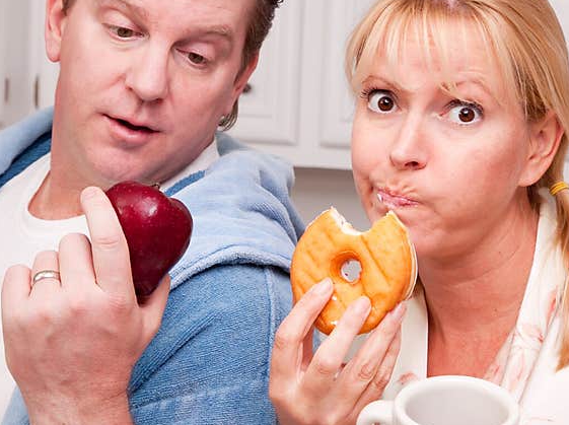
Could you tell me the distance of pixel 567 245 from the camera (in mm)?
1127

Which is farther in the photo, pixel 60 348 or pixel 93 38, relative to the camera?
pixel 93 38

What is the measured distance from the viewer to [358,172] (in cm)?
103

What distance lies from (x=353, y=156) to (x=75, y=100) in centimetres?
36

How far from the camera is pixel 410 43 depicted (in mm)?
1009

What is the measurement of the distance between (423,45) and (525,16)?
4.8 inches

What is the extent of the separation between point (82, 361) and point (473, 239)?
0.45m

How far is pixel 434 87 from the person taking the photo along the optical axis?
3.26 feet

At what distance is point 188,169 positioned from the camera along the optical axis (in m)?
1.25

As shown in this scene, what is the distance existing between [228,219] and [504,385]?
1.10 feet

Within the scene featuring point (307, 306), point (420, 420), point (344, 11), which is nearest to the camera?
point (420, 420)

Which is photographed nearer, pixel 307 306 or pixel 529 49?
pixel 307 306

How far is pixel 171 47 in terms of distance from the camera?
1.16 meters

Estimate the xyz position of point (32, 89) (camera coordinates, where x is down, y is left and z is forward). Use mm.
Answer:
(-320, 656, 2673)

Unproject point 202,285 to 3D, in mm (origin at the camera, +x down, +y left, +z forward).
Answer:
(71, 80, 994)

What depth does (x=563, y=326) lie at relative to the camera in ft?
3.46

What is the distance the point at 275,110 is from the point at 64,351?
6.08ft

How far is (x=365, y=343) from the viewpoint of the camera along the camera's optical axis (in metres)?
0.86

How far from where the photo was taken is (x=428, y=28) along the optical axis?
1008mm

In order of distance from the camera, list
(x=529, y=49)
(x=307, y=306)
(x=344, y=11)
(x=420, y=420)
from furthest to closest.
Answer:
1. (x=344, y=11)
2. (x=529, y=49)
3. (x=307, y=306)
4. (x=420, y=420)

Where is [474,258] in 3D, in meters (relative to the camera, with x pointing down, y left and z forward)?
(0.05, -0.21, 1.11)

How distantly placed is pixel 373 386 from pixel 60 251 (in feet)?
0.95

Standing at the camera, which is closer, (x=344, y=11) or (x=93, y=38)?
(x=93, y=38)
